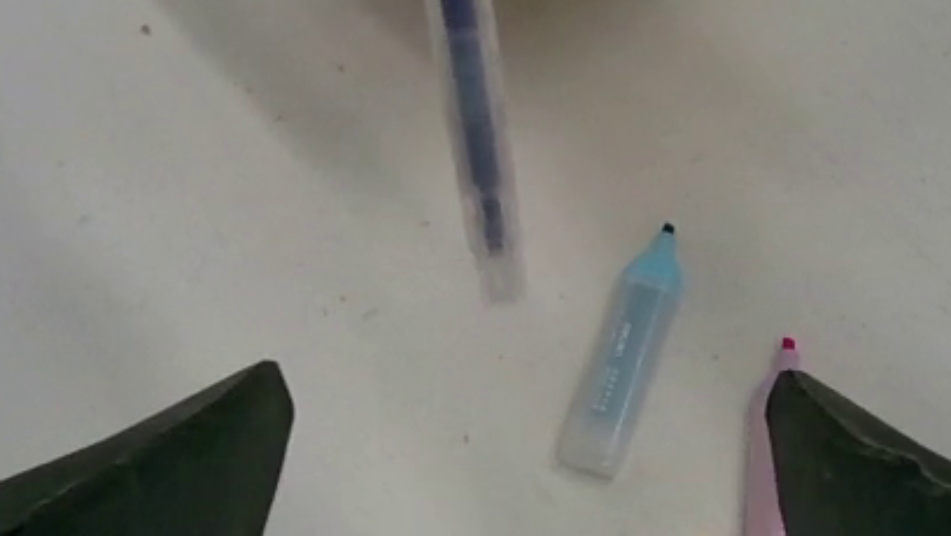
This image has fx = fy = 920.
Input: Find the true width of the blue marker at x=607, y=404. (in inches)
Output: 0.9in.
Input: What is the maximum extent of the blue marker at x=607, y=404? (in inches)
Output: 4.1in.
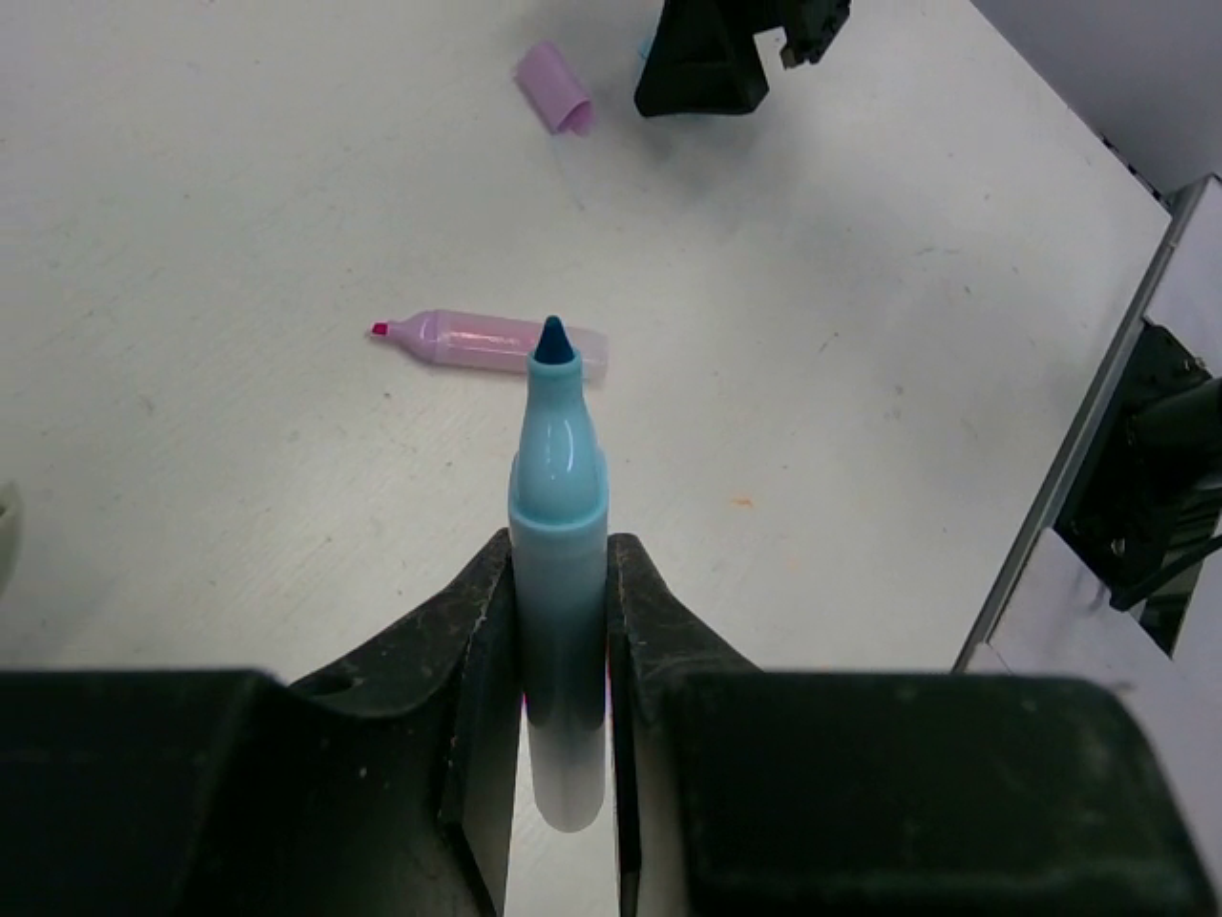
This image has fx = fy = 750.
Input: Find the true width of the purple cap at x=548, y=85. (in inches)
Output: 1.0in.
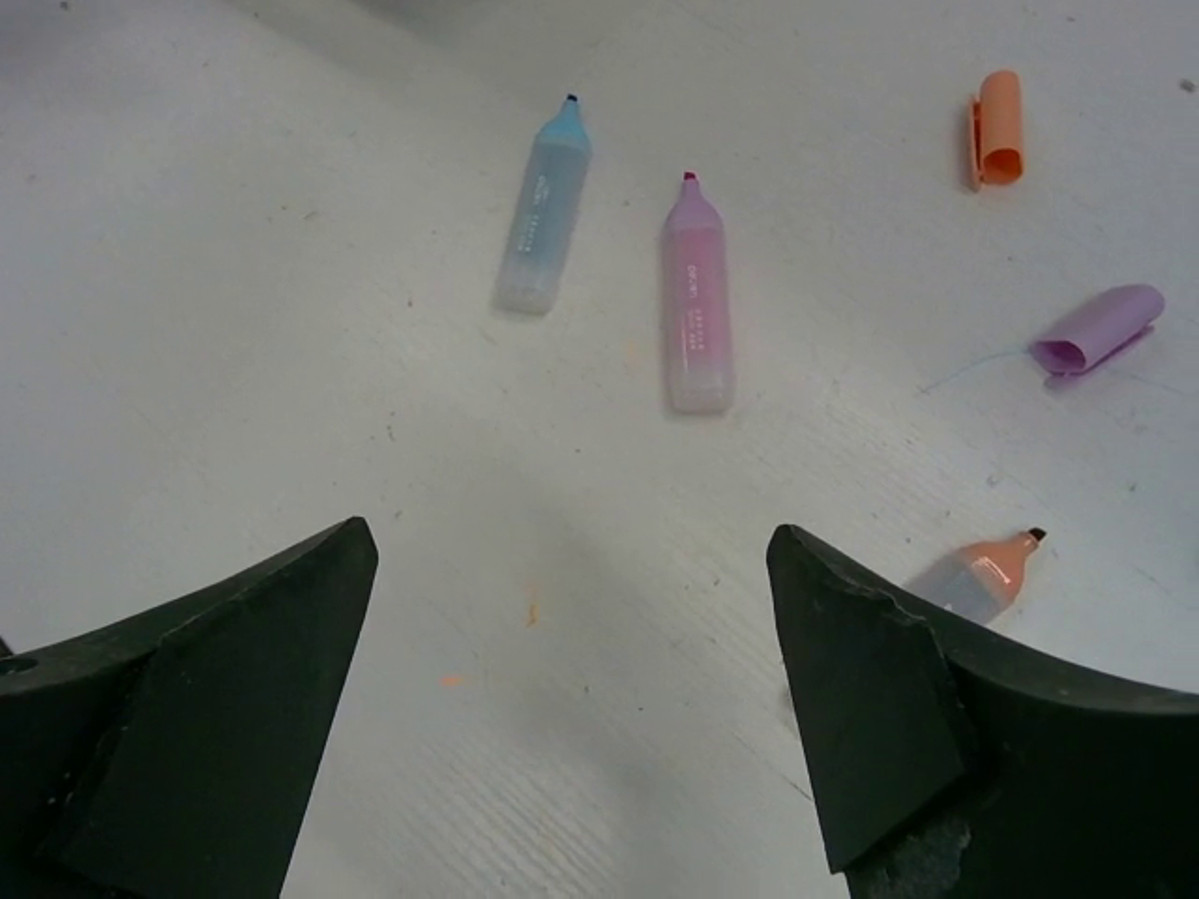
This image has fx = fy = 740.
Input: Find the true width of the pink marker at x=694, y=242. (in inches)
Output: 0.9in.
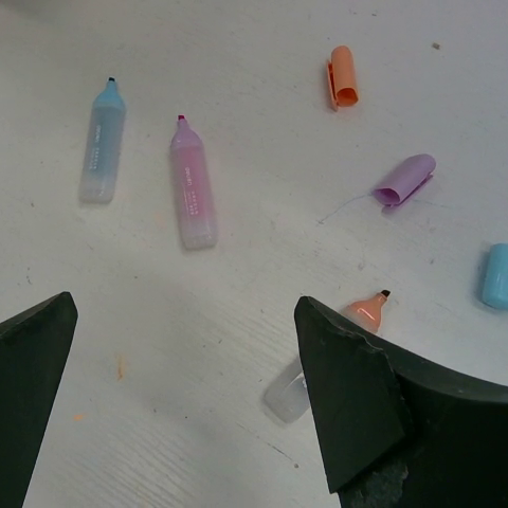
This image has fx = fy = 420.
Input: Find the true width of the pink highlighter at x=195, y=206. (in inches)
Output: 1.0in.
